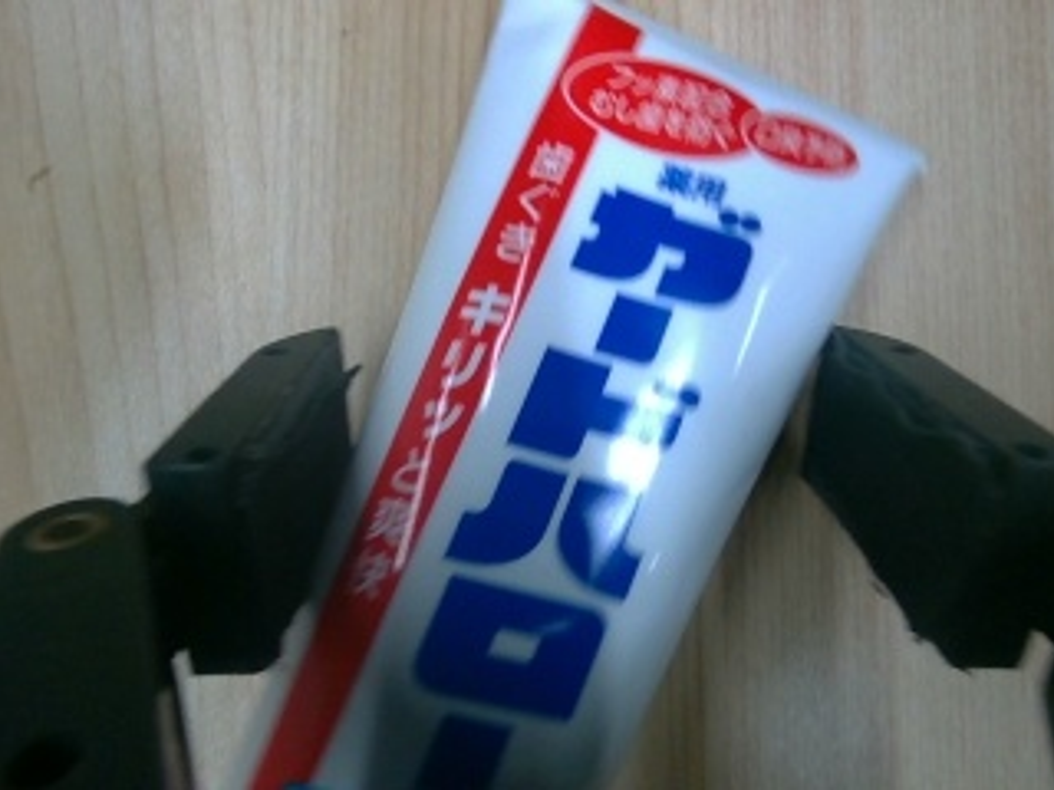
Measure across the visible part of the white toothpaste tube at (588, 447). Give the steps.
True size ≈ 4.9 cm
Edge pixels: (381, 378), (743, 500)
Size in pixels = √((743 - 381)² + (500 - 378)²) = 382 px
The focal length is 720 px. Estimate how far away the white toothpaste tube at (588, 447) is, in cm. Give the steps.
Distance = focal length × true size / size in pixels = 720 × 4.9 / 382 = 9.2 cm
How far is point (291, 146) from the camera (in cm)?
10.7
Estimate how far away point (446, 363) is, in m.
0.090
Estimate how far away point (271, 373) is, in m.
0.080
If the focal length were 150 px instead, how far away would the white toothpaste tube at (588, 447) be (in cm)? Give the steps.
Distance = focal length × true size / size in pixels = 150 × 4.9 / 382 = 1.9 cm
